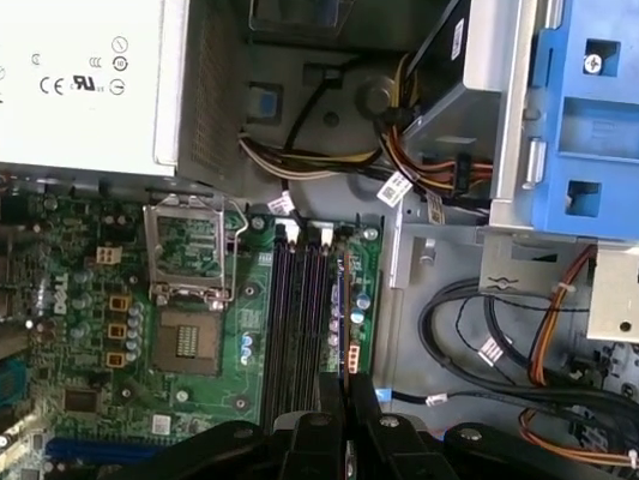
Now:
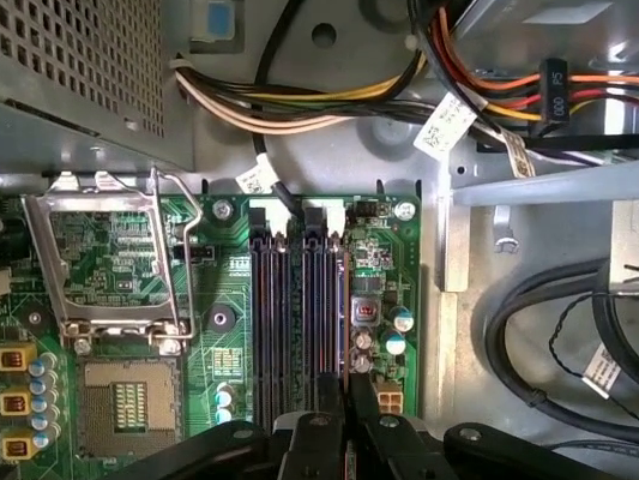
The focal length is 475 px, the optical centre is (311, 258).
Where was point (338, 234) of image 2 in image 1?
[328, 245]
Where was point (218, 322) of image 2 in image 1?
[248, 293]
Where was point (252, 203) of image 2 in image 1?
[277, 221]
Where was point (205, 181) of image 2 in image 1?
[248, 204]
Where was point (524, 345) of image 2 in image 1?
[442, 327]
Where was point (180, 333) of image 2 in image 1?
[224, 297]
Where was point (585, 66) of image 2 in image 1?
[486, 157]
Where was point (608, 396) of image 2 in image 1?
[493, 365]
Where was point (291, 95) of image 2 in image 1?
[307, 156]
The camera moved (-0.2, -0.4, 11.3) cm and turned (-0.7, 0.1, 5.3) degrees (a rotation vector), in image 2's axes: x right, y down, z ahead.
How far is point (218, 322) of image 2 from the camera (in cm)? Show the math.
Same point in image 1: (248, 293)
Lens distortion: small
Corrected for the turn = (248, 293) rotated by (0.7, -0.1, -5.3) degrees = (250, 293)
Parallax in x = 250 - 218 = 32 px
Pixels from centre = 250 - 311 = -61 px
Depth = (focal length * move right - pixels from centre * move ahead) / parallax = (475 * (-0.2) - (-61) * 11.3) / 32 = (-95 - (-689.3)) / 32 = 594.3 / 32 = 18.6 cm
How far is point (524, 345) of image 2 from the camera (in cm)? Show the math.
Same point in image 1: (442, 327)
Lens distortion: small
Corrected for the turn = (442, 327) rotated by (0.7, -0.1, -5.3) degrees = (446, 309)
Parallax in x = 446 - 524 = -78 px
Pixels from centre = 446 - 311 = 135 px
Depth = (focal length * move right - pixels from centre * move ahead) / parallax = (475 * (-0.2) - 135 * 11.3) / (-78) = (-95 - 1525.5) / (-78) = -1620.5 / (-78) = 20.8 cm
